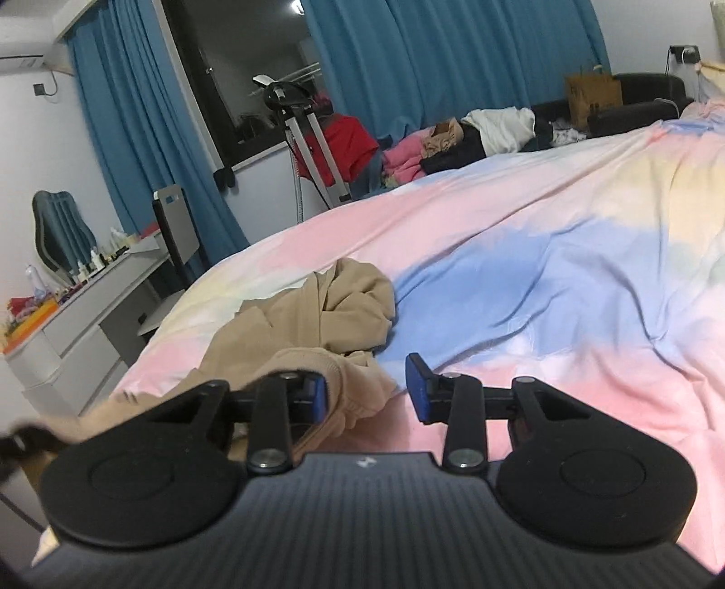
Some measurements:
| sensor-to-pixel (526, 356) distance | 25 cm |
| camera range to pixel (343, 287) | 37 cm |
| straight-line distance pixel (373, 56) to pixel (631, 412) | 169 cm |
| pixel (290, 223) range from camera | 181 cm |
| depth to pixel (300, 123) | 114 cm |
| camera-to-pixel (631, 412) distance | 16 cm |
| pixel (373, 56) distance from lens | 137 cm |
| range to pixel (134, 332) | 156 cm |
